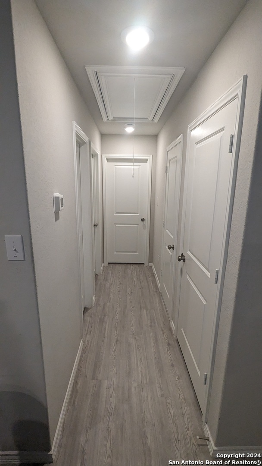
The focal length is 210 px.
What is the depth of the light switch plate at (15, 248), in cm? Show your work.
Edge pixels: (13, 235), (16, 261)
Actual size ≈ 11.8 cm
Size in pixels = √((16 - 13)² + (261 - 235)²) = 26 px
Depth = focal length × actual size / size in pixels = 210 × 11.8 / 26 = 95.3 cm
